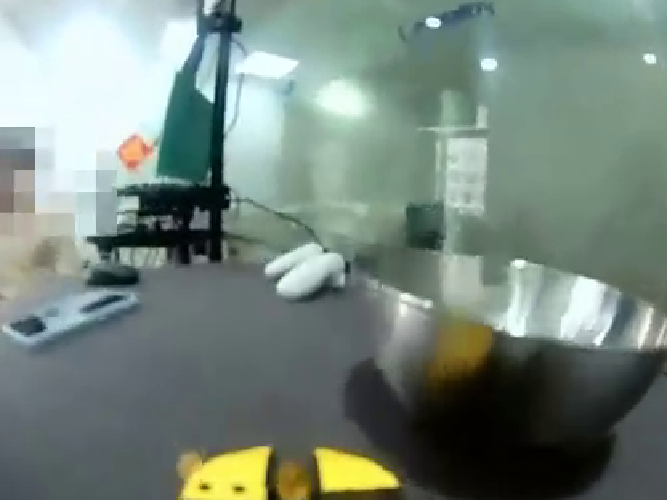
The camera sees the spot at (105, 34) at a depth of 75.6 in.
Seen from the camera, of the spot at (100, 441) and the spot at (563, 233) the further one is the spot at (563, 233).
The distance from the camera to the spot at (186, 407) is 7.0 in.
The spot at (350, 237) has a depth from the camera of 34.7 in.
